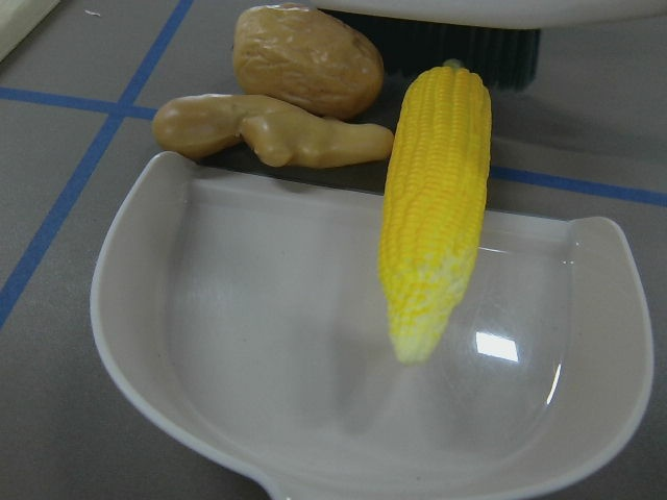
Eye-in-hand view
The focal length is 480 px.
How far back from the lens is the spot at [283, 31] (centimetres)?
Somewhere near 27.1 cm.
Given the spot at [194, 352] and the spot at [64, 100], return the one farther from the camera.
The spot at [64, 100], by depth.
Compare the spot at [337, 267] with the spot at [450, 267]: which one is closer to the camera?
The spot at [450, 267] is the nearer one.
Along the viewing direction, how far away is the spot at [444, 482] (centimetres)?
It's about 19.5 cm away.
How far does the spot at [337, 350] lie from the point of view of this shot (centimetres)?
Around 22.5 cm.
